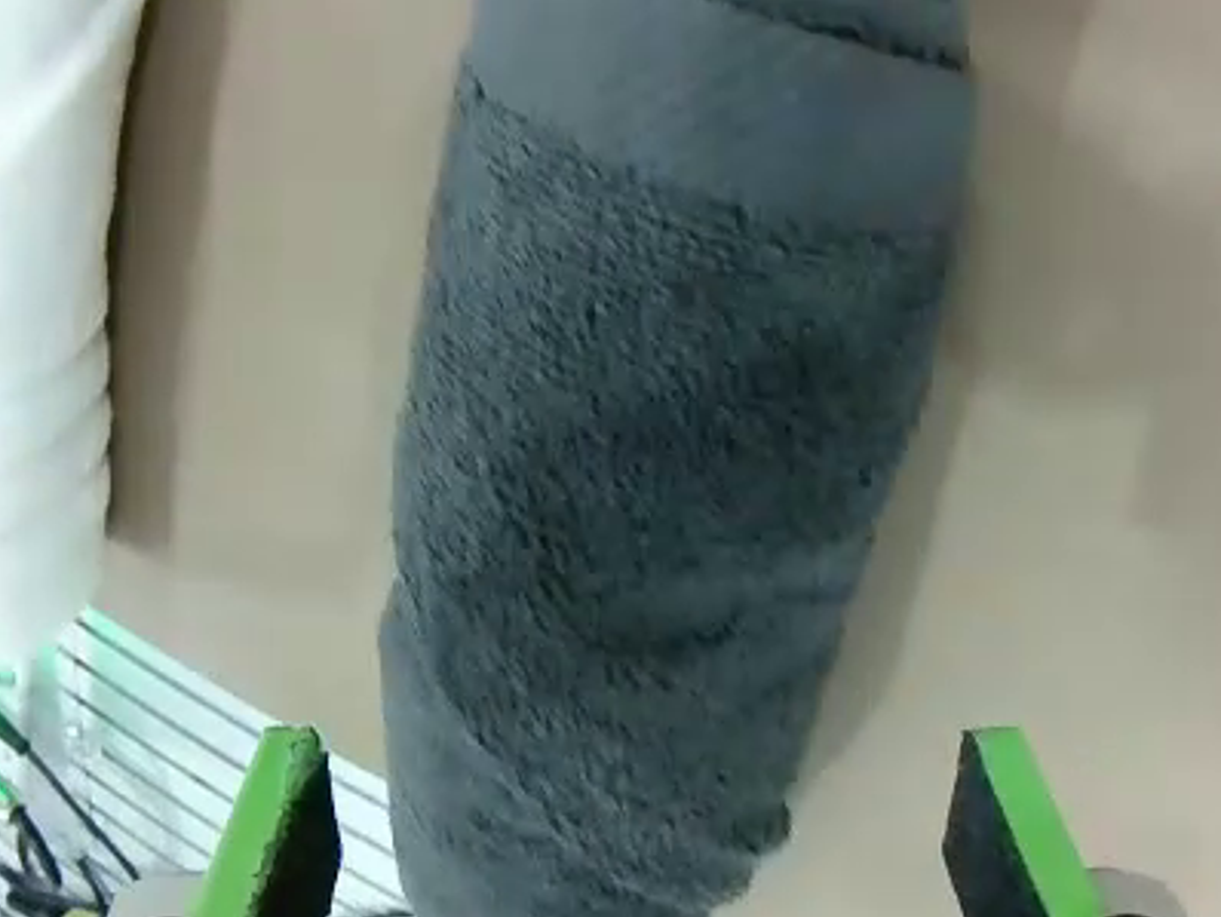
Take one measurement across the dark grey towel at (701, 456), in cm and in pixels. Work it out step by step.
Actual size ≈ 7.0 cm
Edges: (405, 403), (885, 490)
Apparent size = sqrt((885 - 405)^2 + (490 - 403)^2) = 488 px
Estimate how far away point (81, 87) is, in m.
0.206
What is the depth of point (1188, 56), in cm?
16.3
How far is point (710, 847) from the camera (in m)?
0.177
